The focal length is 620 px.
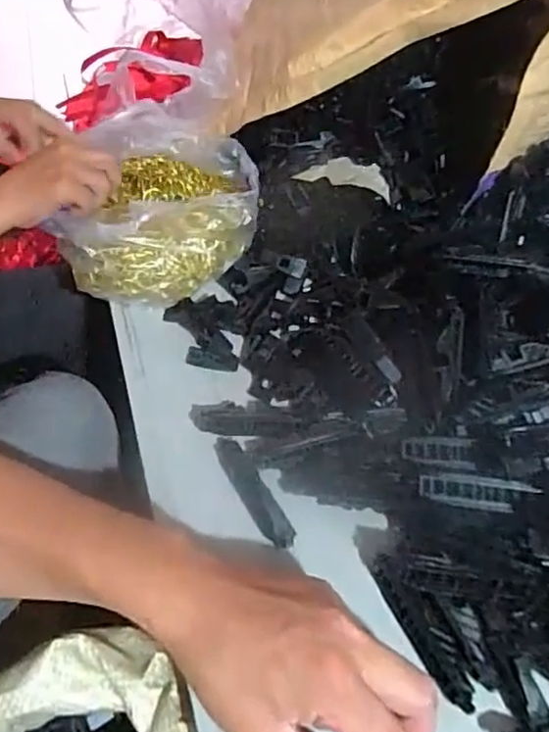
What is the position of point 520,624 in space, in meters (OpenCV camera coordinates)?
(0.132, 0.134, 0.439)

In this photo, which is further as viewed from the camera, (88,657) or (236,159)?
(236,159)

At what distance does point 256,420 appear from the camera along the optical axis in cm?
50.1

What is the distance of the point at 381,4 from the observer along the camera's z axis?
52.5 cm

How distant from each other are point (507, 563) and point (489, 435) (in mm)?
81

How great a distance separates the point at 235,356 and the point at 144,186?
0.187 m

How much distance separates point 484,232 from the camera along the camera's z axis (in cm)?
56.1

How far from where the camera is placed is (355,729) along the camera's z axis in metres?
0.354

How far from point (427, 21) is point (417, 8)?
0.025 m

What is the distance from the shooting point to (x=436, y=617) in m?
0.445

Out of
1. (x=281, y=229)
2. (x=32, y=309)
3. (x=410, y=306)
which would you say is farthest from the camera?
(x=32, y=309)

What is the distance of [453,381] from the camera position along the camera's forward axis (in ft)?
1.694

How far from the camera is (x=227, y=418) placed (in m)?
0.501

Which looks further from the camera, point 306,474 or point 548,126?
point 548,126

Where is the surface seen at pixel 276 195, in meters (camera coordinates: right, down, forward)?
(0.001, -0.187, 0.639)

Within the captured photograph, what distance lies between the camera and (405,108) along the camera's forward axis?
63.1cm

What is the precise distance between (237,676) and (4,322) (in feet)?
1.593

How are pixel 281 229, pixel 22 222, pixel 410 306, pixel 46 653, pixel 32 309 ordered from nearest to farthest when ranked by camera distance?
pixel 46 653, pixel 22 222, pixel 410 306, pixel 281 229, pixel 32 309

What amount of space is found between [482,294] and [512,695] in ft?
0.854

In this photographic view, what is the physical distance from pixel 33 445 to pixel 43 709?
163 millimetres

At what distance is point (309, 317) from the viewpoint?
1.869 ft

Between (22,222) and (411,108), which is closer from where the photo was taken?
(22,222)

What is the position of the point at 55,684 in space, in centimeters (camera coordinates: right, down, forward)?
(-14.6, 19.3, 43.8)
